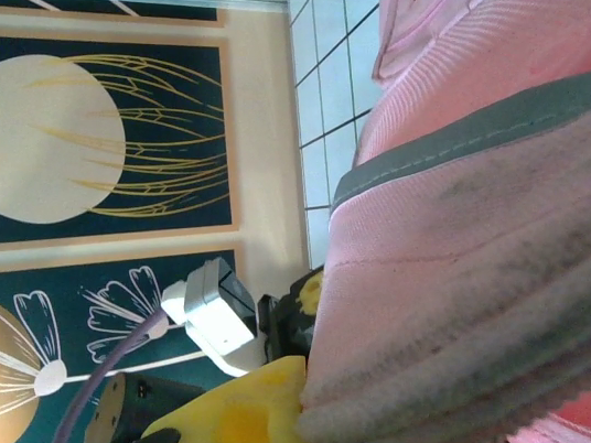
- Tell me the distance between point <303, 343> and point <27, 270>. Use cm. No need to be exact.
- 57 centimeters.
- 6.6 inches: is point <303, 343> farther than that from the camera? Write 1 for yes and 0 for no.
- 1
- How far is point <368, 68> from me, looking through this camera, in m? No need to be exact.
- 0.47 meters.
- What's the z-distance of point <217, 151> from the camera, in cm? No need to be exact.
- 75 centimeters.
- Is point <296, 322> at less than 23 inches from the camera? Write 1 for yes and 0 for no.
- 1
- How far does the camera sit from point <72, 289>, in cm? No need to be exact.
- 68 centimeters.
